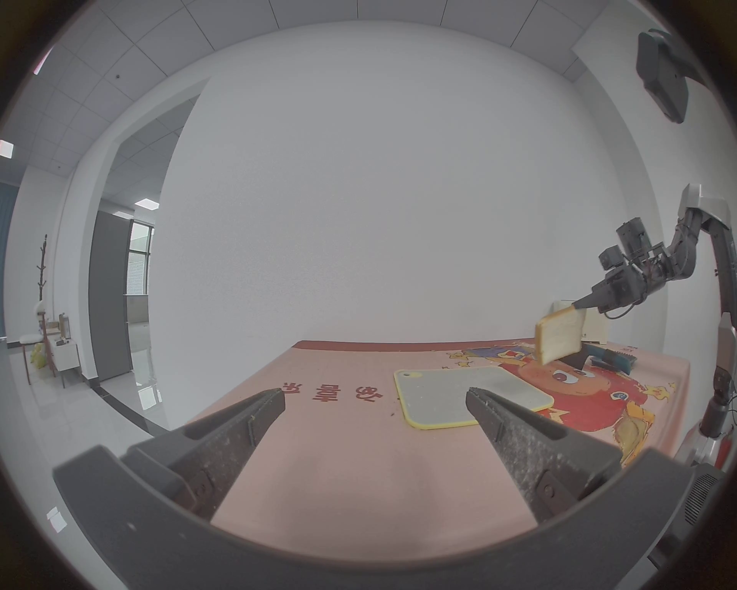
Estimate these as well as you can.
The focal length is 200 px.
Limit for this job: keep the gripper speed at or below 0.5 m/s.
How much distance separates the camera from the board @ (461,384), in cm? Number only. 34.2
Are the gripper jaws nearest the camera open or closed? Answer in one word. Open
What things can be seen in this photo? A table with a pink cloth, a pale cutting board, a slice of bread held by a robot arm, gripper jaws, a white wall and a doorway.
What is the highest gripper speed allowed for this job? 0.5 m/s
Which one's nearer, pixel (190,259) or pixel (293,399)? pixel (293,399)
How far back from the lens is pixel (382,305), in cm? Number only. 68.1
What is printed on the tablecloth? It has a colourful cartoon picture on the right and some red lettering on the left.
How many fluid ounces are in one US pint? There are 16 US fluid ounces in one US pint.
